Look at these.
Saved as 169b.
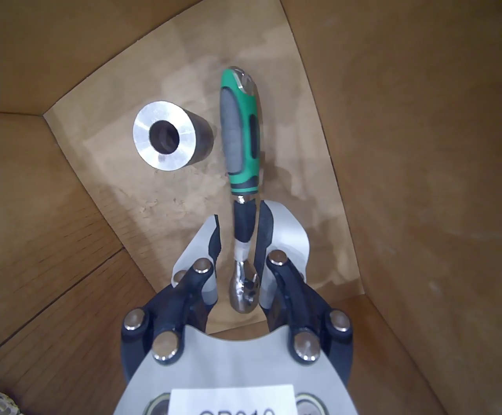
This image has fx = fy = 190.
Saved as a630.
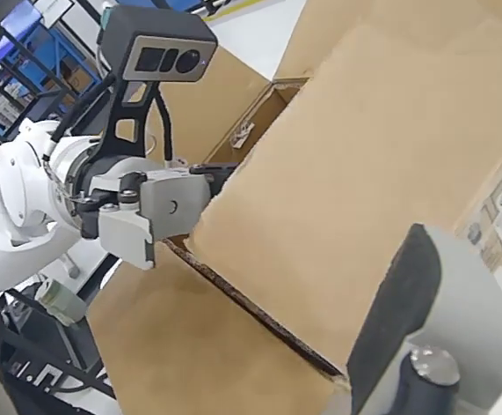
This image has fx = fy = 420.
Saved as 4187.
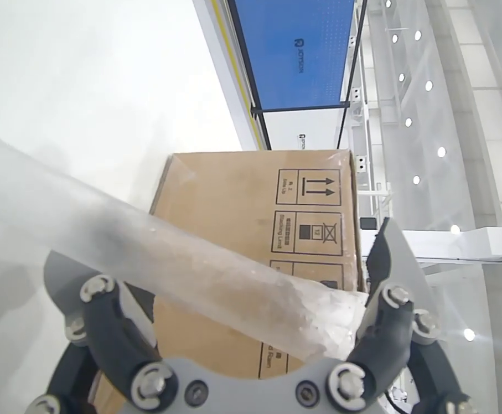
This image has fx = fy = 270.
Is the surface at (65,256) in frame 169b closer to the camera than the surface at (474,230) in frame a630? yes
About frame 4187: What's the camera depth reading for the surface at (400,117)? approximately 598.5 cm
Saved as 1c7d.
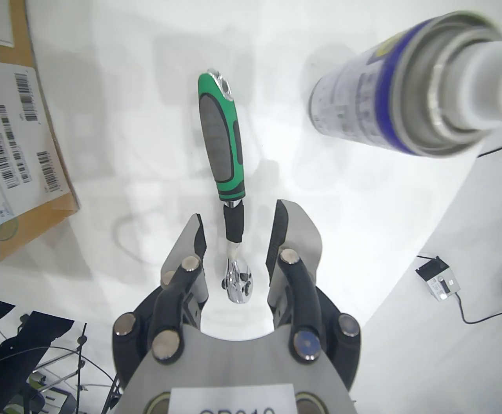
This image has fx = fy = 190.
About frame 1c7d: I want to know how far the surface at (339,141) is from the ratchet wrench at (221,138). approximately 9.3 cm
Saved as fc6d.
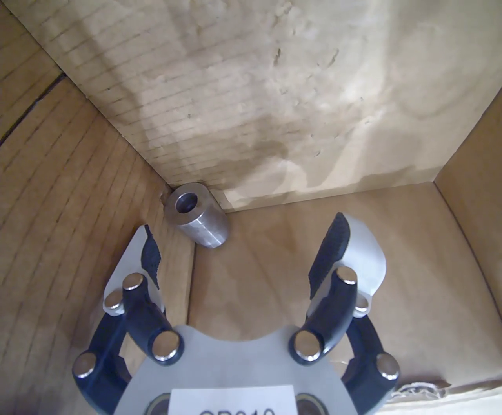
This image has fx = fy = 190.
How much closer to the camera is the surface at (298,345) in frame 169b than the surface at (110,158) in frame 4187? 11.5 cm
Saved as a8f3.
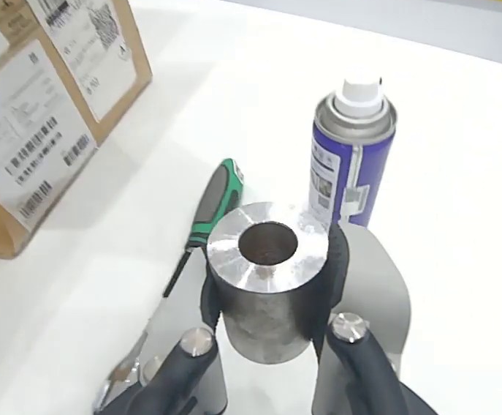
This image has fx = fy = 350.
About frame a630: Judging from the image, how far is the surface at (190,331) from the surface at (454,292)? approximately 27.5 cm
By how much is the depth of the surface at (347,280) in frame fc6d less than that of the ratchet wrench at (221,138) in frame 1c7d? 4.7 cm
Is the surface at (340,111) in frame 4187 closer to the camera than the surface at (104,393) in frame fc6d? no
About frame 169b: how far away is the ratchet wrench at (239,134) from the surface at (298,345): approximately 10.7 cm
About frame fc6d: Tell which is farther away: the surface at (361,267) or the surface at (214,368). the surface at (361,267)
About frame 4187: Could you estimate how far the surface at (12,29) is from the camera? approximately 11.1 cm
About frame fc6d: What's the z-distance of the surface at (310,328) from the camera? approximately 6.5 cm
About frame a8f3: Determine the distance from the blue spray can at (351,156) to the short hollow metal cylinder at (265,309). approximately 11.2 cm
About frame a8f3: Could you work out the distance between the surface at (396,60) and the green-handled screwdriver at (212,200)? approximately 26.0 cm
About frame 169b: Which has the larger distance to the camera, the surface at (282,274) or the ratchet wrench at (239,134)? the ratchet wrench at (239,134)
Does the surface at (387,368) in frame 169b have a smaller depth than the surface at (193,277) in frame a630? yes
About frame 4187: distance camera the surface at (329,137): approximately 352.4 cm
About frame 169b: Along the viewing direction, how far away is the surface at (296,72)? approximately 14.0 cm
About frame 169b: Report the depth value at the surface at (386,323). approximately 16.2 cm
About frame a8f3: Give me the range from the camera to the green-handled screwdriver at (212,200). approximately 24.5 cm
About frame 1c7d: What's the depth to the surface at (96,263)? approximately 21.5 cm
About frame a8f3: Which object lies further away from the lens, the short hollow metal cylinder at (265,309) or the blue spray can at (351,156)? the blue spray can
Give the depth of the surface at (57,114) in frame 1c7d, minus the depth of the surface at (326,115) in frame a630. -13.4 cm
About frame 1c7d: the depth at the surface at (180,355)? approximately 5.8 cm
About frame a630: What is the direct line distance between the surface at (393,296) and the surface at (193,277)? approximately 29.4 cm
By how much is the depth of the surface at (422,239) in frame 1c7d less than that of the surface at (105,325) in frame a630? 22.5 cm
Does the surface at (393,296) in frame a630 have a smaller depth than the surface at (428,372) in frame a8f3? yes
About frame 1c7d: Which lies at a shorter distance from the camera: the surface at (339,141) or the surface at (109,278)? the surface at (339,141)
